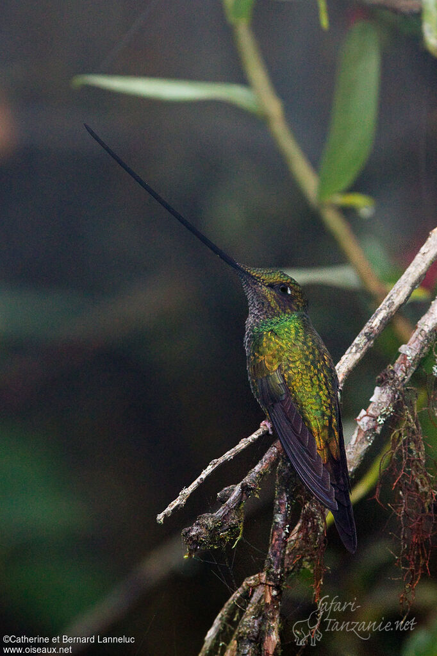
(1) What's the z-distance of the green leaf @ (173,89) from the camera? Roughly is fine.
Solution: Maybe 33 cm.
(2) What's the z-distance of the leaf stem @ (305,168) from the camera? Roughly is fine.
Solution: Maybe 35 cm.
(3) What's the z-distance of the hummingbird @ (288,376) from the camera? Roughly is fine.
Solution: Maybe 32 cm.
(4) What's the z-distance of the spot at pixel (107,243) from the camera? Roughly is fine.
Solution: Maybe 33 cm.
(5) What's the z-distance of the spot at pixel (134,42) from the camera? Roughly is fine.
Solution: Maybe 33 cm.
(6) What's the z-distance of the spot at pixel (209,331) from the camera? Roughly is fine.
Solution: Maybe 34 cm.
